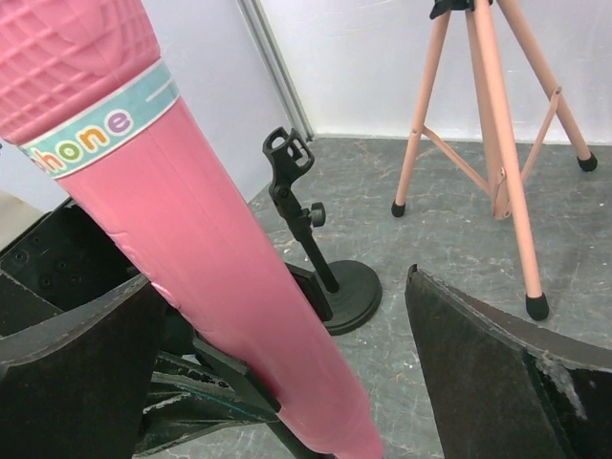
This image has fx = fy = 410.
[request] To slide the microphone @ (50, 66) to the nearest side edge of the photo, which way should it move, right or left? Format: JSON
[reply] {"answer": "left"}
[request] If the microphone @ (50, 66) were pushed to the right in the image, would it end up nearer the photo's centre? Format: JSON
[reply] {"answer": "yes"}
